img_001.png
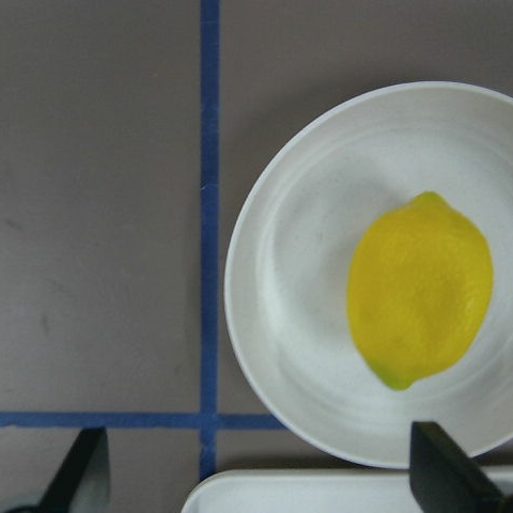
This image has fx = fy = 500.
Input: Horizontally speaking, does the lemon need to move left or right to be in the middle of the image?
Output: left
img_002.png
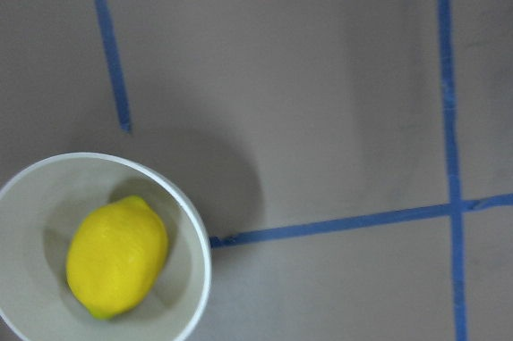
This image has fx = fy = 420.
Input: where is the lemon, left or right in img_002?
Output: left
